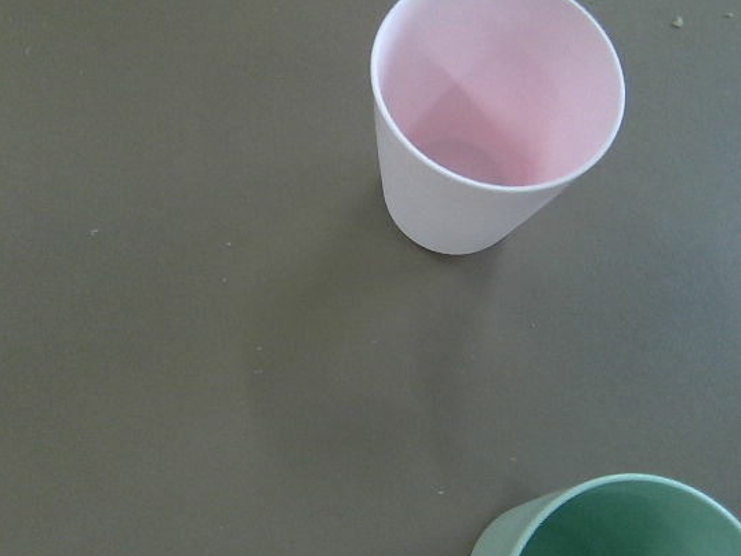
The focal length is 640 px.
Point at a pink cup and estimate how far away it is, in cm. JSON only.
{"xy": [497, 79], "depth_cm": 23.9}
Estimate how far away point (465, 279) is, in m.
0.26
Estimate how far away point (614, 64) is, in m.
0.20
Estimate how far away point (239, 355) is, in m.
0.24
